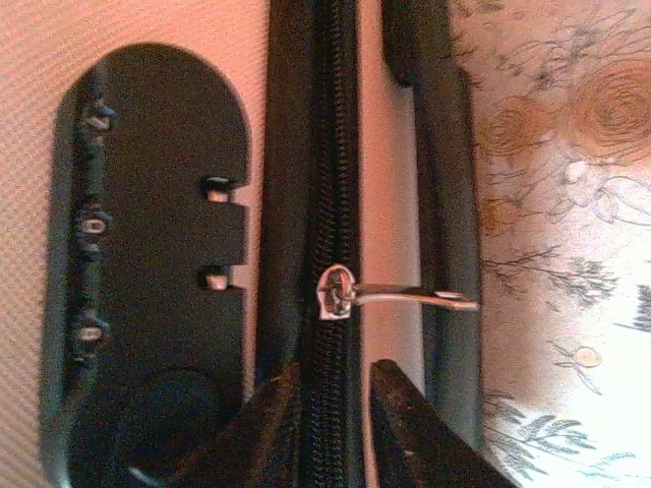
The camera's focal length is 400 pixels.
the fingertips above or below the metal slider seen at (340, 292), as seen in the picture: below
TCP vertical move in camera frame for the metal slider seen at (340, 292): up
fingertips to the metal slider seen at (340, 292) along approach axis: 1.7 cm
